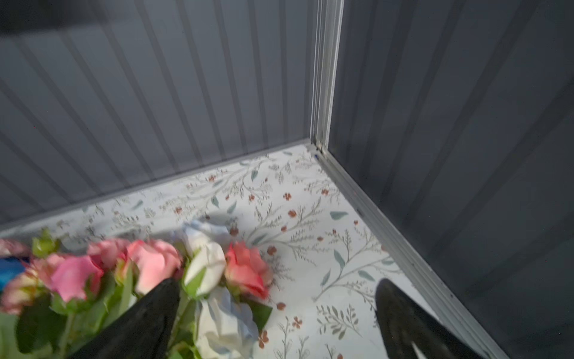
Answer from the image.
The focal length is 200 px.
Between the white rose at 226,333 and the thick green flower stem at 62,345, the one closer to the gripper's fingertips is the white rose.
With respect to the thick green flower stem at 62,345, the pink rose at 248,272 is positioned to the right in the frame.
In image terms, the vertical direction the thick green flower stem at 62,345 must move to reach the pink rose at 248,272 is up.
